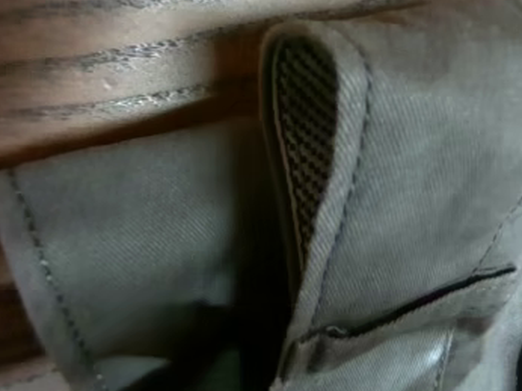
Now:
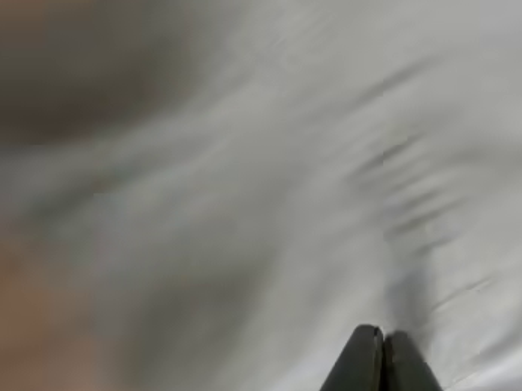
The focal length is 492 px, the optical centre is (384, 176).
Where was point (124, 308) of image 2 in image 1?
out of view
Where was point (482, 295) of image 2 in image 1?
out of view
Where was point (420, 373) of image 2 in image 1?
on the gripper
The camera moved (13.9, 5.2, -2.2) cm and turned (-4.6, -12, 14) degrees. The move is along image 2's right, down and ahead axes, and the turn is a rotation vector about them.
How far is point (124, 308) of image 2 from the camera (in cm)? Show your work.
Same point in image 1: out of view, so can't triangulate
Estimated depth ≈ 18.0 cm
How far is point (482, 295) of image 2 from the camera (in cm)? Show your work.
Same point in image 1: out of view, so can't triangulate
Estimated depth ≈ 25.0 cm
